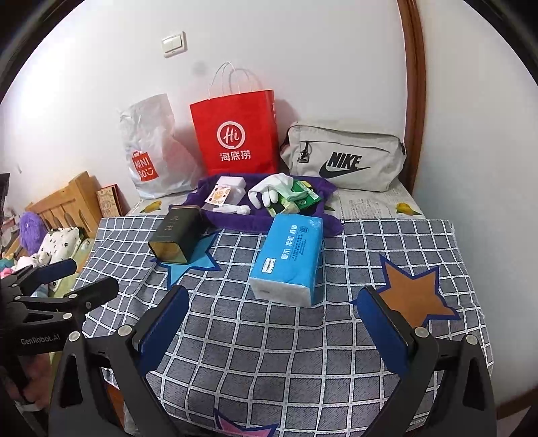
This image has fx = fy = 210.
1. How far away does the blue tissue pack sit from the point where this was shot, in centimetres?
Roughly 27.4 cm from the viewpoint.
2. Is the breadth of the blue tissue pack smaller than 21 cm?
yes
